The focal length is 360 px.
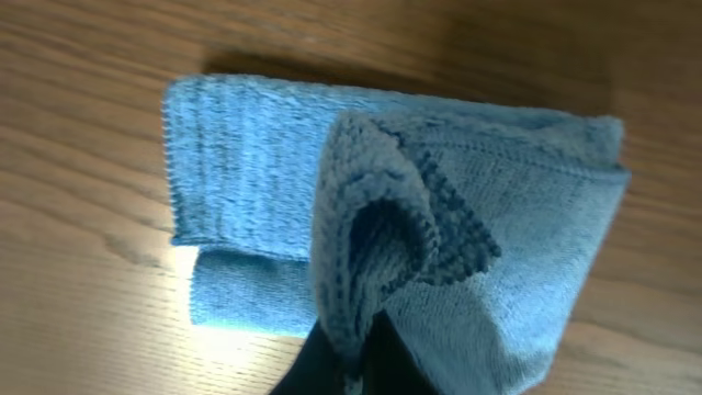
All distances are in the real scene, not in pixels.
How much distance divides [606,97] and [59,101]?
23.1 cm

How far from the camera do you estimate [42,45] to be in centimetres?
14.5

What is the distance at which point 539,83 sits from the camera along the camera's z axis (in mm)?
146

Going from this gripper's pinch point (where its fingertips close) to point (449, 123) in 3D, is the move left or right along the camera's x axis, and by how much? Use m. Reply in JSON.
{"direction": "right", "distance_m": 0.035}

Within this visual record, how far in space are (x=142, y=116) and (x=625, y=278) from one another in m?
0.235

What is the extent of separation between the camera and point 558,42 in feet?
0.464

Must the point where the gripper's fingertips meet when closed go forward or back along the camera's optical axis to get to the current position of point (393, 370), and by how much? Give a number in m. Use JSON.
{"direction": "back", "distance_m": 0.036}

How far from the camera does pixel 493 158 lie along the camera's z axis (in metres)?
0.124

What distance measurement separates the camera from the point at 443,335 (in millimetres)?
138

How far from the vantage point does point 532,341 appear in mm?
150

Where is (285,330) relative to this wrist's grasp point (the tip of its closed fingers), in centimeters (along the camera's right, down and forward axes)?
(-2.7, 2.5, 6.3)

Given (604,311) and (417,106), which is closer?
(417,106)

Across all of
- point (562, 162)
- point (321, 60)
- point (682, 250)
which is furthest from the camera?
point (682, 250)

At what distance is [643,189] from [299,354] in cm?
17.1

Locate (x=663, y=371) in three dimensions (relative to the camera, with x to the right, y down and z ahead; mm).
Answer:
(164, 91, 184)

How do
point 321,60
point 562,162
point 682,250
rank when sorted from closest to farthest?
1. point 562,162
2. point 321,60
3. point 682,250

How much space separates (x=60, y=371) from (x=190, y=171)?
0.485ft

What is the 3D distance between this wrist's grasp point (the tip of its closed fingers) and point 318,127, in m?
0.073

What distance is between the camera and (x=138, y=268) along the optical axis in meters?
0.172

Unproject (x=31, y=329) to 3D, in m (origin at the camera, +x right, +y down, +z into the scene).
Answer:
(-0.164, 0.069, 0.183)

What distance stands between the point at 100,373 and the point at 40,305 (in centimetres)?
4.8

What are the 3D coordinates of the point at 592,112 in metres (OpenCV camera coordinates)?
(0.103, -0.035, 0.149)

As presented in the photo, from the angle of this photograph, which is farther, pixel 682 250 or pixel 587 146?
pixel 682 250

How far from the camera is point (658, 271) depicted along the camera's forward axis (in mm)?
168

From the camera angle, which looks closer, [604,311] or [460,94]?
[460,94]

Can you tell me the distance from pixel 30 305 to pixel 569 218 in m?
0.253

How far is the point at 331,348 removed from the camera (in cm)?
6.7
